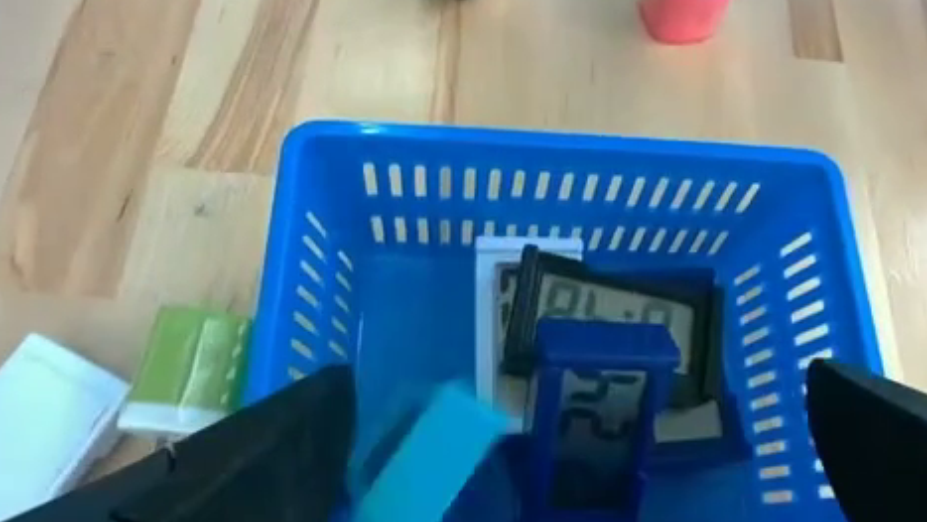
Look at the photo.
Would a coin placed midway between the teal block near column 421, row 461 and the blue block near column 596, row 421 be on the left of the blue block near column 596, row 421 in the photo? yes
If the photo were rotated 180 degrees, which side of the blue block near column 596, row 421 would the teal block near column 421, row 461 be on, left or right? right
